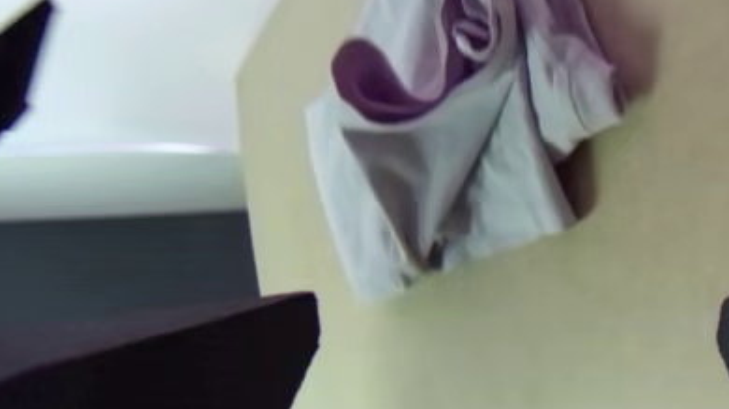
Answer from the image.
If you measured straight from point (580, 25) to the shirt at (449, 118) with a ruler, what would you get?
I'd say 8.7cm.

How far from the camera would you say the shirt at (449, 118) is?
It's roughly 34.6cm from the lens.

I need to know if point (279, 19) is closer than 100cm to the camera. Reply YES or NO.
YES

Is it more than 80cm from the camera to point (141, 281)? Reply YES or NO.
YES

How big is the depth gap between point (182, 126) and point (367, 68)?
85.0cm behind.

